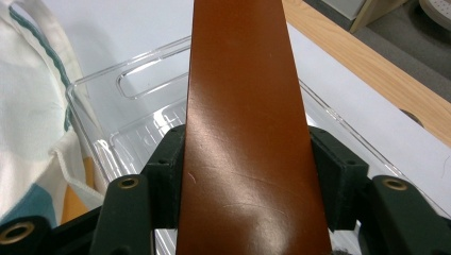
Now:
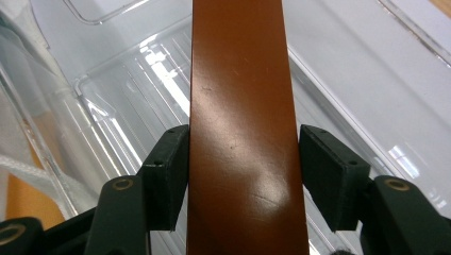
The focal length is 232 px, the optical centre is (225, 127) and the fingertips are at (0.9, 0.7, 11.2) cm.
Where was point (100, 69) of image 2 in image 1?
[128, 128]
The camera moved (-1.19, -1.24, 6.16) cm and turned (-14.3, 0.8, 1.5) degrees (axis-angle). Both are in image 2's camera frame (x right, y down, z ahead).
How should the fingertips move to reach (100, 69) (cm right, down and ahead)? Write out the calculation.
In image 1: (128, 128)
Lens distortion: small
With the camera's turn undone = (128, 128) rotated by (14.3, -0.8, -1.5) degrees = (121, 71)
Shift in x = 121 - 100 = 21 px
Pixels from centre = 121 - 225 = -104 px
Depth = (focal length * move right - pixels from centre * move ahead) / shift = (232 * (-1.19) - (-104) * 6.16) / 21 = (-276.08 - (-640.64)) / 21 = 364.56 / 21 = 17.4 cm
Right of the camera = (x - centre x) * depth / focal length = (100 - 225) * 17.4 / 232 = -9.4 cm
Down from the camera = (y - centre y) * depth / focal length = (69 - 127) * 17.4 / 232 = -4.3 cm
Offset = (right, down, depth) - fingertips = (-9.4, -4.3, 17.4) - (0.9, 0.7, 11.2) = (-10.3, -5.0, 6.2) cm
If I closed now, would that point be between the fingertips? no
